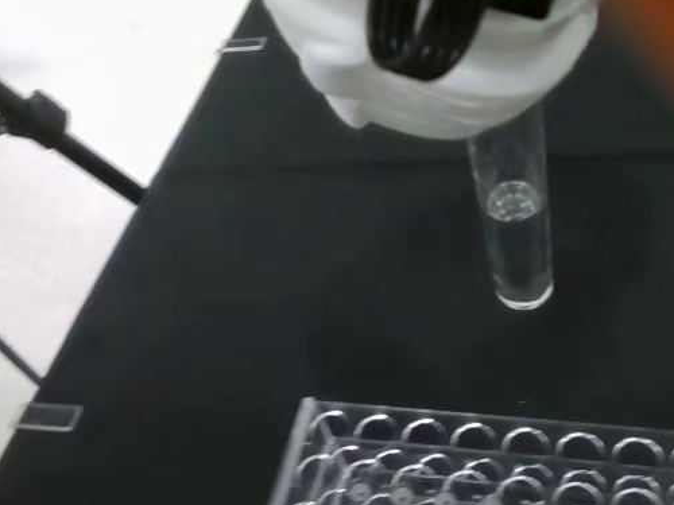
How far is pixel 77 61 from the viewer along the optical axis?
2.606 meters

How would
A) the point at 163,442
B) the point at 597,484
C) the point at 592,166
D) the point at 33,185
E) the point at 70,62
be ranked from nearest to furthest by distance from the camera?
the point at 597,484, the point at 163,442, the point at 592,166, the point at 33,185, the point at 70,62

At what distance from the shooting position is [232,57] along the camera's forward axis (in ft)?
2.894

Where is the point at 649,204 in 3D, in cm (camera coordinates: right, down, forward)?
(22.6, -3.5, 59.2)

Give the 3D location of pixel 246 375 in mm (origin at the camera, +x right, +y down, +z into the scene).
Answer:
(-63, 86, 574)

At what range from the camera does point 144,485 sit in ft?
1.739

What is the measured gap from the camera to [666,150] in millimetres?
625

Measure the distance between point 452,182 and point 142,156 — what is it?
5.332ft

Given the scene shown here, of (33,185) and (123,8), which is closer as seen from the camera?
(33,185)

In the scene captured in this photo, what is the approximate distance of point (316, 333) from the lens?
585 mm

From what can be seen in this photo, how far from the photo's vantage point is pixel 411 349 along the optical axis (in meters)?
0.555

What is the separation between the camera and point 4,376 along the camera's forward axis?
1848 mm

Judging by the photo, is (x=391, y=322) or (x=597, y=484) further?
(x=391, y=322)

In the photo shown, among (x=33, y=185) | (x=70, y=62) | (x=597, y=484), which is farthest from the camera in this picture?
(x=70, y=62)

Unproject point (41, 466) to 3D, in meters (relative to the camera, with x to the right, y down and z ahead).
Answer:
(-0.197, 0.144, 0.560)

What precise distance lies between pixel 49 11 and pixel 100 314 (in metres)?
2.535

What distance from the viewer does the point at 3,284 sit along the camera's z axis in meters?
1.989

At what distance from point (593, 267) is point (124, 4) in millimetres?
2533

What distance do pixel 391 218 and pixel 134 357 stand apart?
0.222 m

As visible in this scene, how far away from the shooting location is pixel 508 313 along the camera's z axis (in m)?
0.556

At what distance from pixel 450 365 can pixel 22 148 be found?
83.14 inches

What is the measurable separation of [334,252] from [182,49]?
6.586 feet

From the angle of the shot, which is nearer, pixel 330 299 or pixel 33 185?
pixel 330 299
